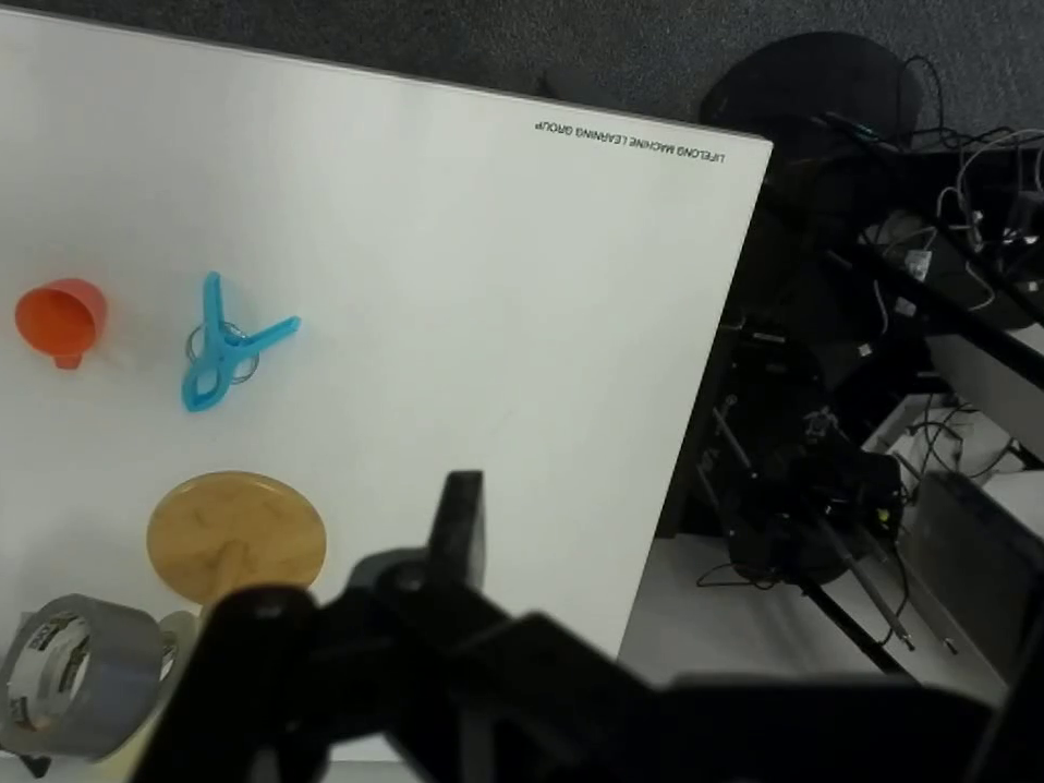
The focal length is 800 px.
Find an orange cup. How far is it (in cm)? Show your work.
Position in the image: (61, 309)
Endpoints: (36, 349), (86, 281)
Size in the image = √((86 − 36)² + (349 − 281)²) = 84 px
True size ≈ 6.3 cm
Depth = focal length × true size ÷ size in the image = 800 × 6.3 ÷ 84 = 60.0 cm
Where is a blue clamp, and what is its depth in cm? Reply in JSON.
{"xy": [230, 350], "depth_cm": 65.6}
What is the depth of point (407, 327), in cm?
68.6
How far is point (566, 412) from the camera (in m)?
0.745
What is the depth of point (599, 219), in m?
0.660
